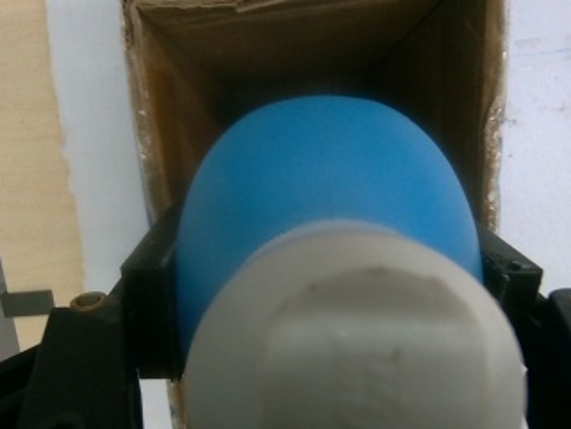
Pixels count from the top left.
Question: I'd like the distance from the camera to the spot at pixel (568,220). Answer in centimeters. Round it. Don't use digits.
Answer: twenty-seven centimetres

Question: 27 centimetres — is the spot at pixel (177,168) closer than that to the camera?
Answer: yes

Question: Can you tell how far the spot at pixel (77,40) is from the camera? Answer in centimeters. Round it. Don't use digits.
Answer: twenty-seven centimetres

